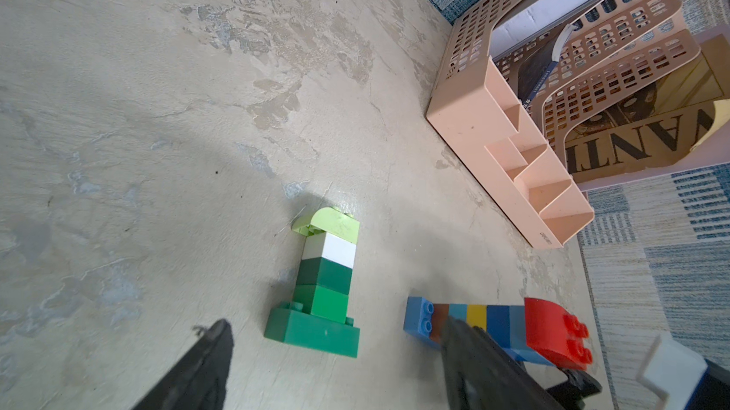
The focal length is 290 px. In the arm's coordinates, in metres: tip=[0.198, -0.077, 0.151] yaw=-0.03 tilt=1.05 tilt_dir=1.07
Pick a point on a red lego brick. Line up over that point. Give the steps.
Red lego brick: pixel (555, 331)
Where the gripper would land: (216, 321)
Gap right in the picture ≈ 0.191 m
Gap up in the picture ≈ -0.007 m
Picture right, in the arm's axes = (cos(yaw), sin(yaw)) = (cos(-0.03), sin(-0.03)) = (1.000, -0.030)
Picture up, in the arm's axes = (-sin(yaw), cos(yaw)) = (0.030, 1.000)
Move = gap right * picture right + gap up * picture up = 0.191 * (1.000, -0.030) + (-0.007) * (0.030, 1.000) = (0.191, -0.013) m
Goal = tip + move = (0.198, -0.077) + (0.191, -0.013) = (0.389, -0.090) m
Length of the move = sqrt(0.191^2 + (-0.013)^2) = 0.191 m
Lined up before the move (within 0.02 m)? 0.191 >= 0.02, so no
